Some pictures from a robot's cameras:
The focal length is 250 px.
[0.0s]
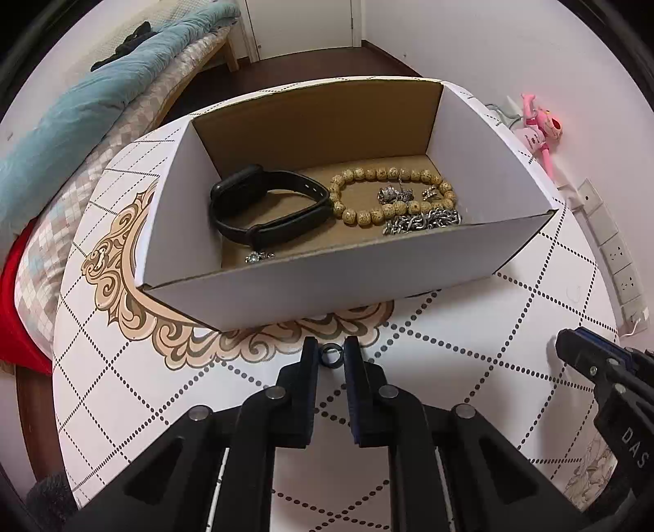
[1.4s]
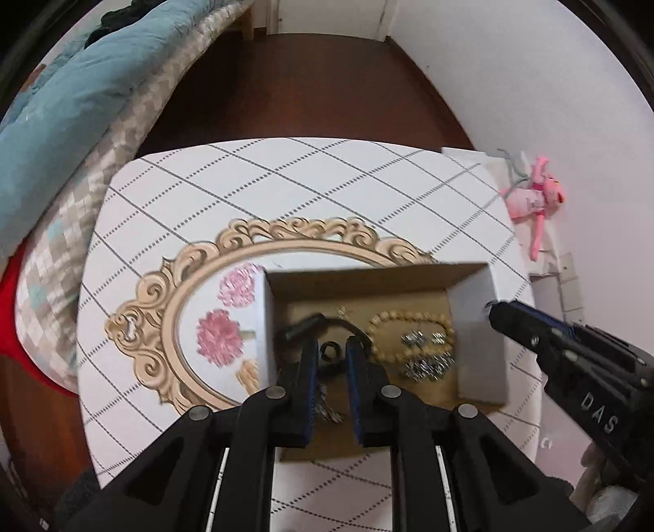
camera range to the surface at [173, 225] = 0.223 m
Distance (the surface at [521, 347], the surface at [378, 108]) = 1.161 m
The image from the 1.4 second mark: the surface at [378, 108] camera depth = 0.978 m
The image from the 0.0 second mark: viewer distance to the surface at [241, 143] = 0.148 m
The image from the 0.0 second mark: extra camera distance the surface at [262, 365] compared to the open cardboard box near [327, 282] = 0.034 m
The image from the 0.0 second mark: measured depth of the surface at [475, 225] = 0.075 m
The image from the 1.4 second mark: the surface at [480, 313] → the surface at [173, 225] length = 0.308 m
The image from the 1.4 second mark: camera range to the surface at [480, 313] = 0.186 m
